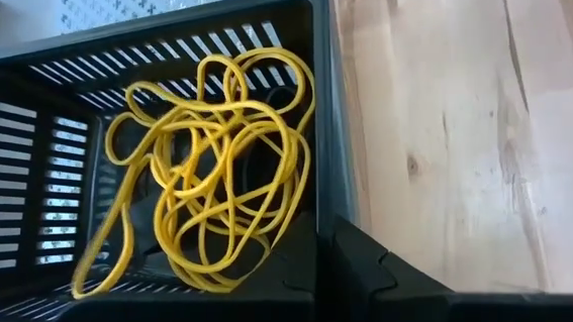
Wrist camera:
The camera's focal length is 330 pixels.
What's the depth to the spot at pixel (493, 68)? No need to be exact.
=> roughly 0.25 meters
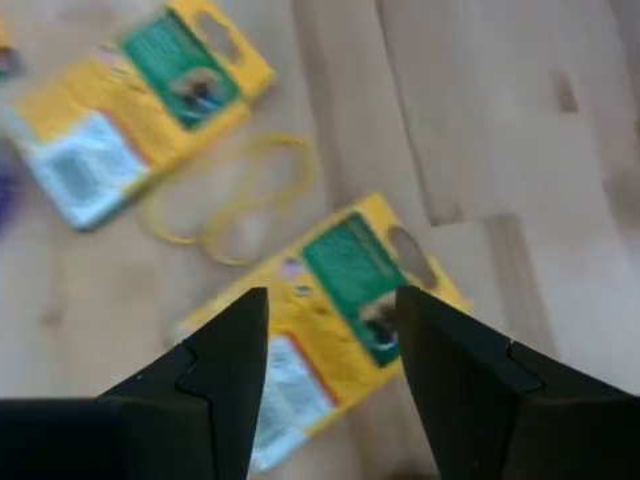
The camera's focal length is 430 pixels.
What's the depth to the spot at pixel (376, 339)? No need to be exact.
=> roughly 0.19 meters
